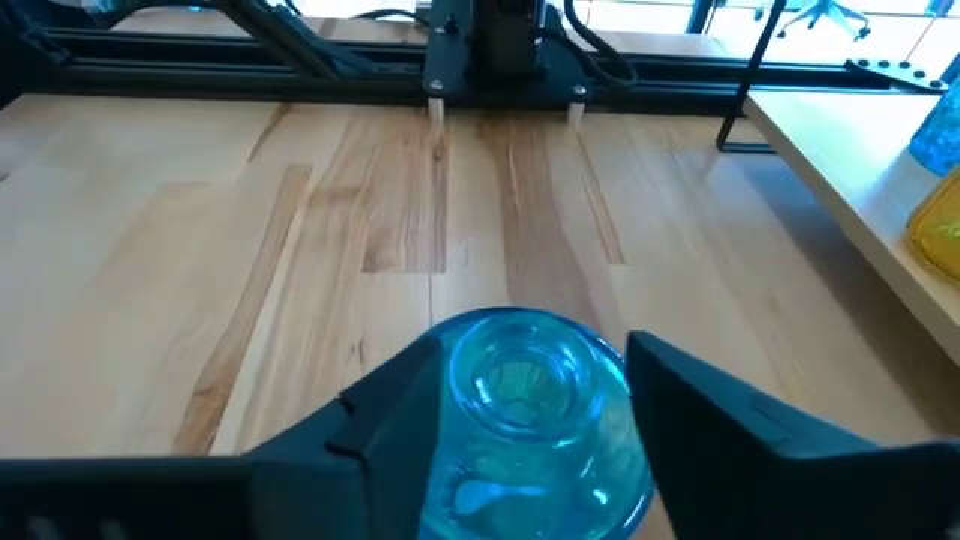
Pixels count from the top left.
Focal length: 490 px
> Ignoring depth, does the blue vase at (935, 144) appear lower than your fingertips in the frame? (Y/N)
N.
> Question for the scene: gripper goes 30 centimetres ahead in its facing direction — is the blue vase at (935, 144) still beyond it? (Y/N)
N
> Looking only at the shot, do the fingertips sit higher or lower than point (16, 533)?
In the shot, the fingertips appear higher than point (16, 533).
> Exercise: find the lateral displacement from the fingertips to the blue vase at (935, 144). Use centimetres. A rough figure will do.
24 centimetres right, approximately.
